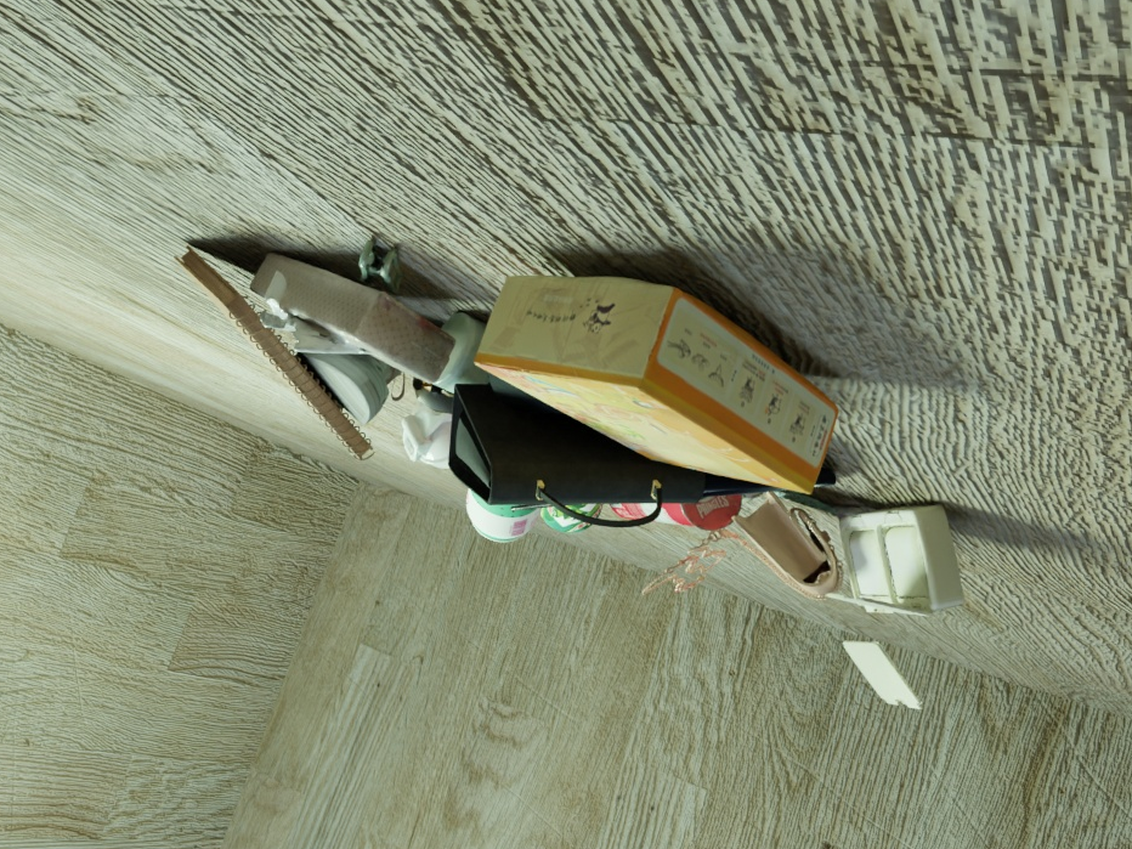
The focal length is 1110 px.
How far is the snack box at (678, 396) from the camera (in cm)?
72.0
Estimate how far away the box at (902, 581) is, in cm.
104.3
